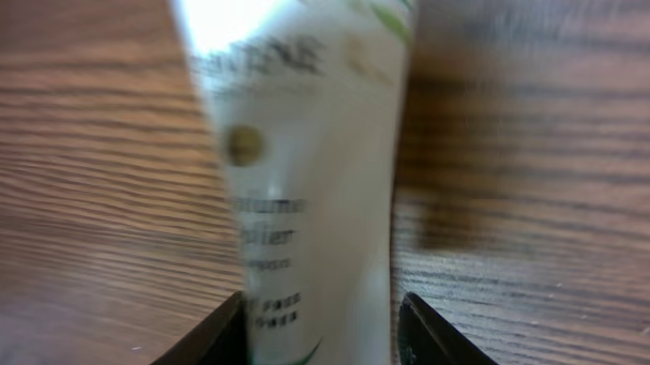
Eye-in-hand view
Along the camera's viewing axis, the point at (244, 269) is 13.3cm out.
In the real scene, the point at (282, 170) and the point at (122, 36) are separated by 8.3cm, point to point.
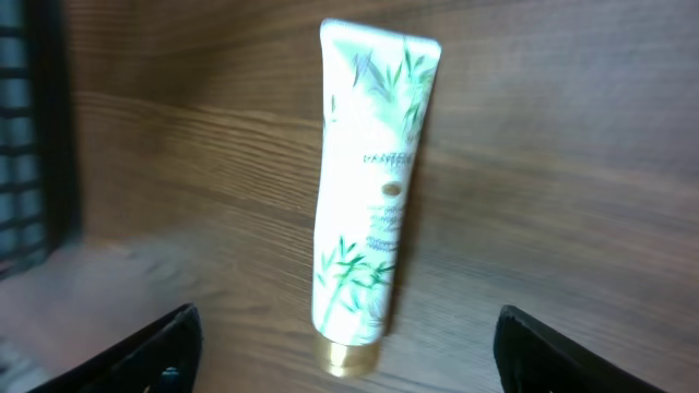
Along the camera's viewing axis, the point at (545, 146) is 19.5cm out.
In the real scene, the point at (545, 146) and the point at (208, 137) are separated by 25.5cm, point to point.
